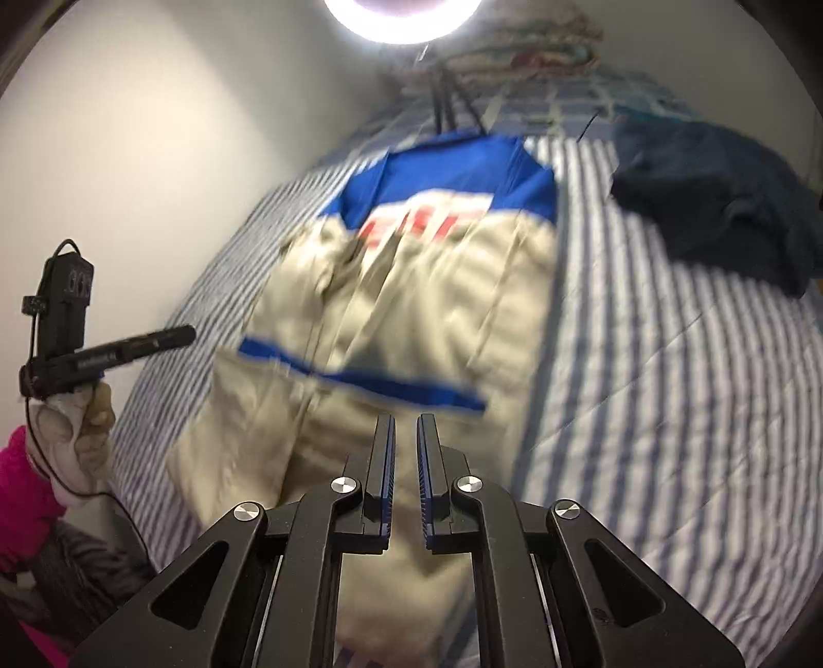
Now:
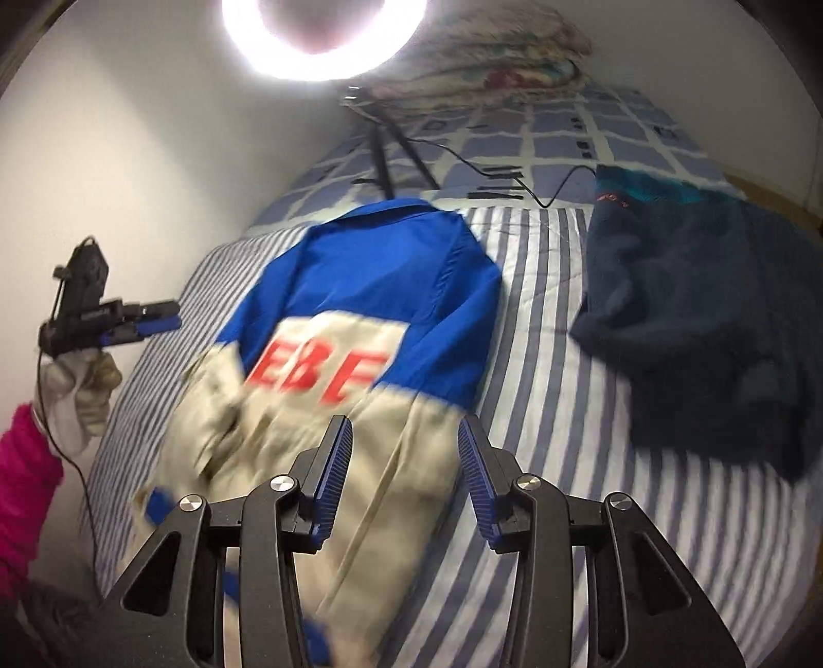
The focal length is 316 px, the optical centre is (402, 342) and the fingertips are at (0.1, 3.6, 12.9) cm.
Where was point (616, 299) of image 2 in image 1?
[635, 162]
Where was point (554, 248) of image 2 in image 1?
[587, 159]
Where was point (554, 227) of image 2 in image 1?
[585, 149]
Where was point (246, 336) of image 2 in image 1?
[346, 216]
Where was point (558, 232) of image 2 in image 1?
[588, 151]
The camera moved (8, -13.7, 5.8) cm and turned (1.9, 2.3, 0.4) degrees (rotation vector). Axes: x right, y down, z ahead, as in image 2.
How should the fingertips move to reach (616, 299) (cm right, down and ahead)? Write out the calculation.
Same point in image 1: (635, 162)
Lens distortion: too large to triangulate
Depth ≈ 15.7 cm
Right of the camera ≈ 12.8 cm
Down from the camera ≈ -2.6 cm
From the fingertips = (right, down, depth) − fingertips = (12.8, -2.6, 15.7) − (0.1, 3.6, 12.9) = (12.7, -6.2, 2.8) cm
Between the fingers? no
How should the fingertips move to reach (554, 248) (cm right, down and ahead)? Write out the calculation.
Same point in image 1: (587, 159)
Lens distortion: too large to triangulate
Depth ≈ 26.4 cm
Right of the camera ≈ 14.3 cm
Down from the camera ≈ -8.8 cm
From the fingertips = (right, down, depth) − fingertips = (14.3, -8.8, 26.4) − (0.1, 3.6, 12.9) = (14.2, -12.4, 13.5) cm
Between the fingers? no
